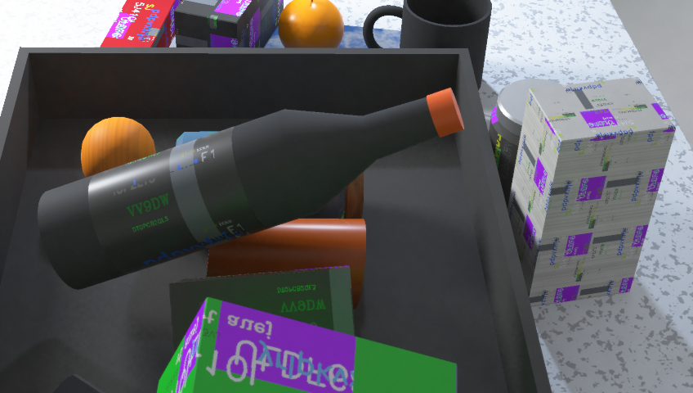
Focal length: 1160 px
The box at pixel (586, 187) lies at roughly 84 cm from the camera.
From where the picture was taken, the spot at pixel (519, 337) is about 81 cm away.
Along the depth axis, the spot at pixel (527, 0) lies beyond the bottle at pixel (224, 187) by 48 cm.
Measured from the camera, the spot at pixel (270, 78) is 105 cm away.
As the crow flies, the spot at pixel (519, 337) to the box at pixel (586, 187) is 12 cm.
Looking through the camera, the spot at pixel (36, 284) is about 91 cm away.
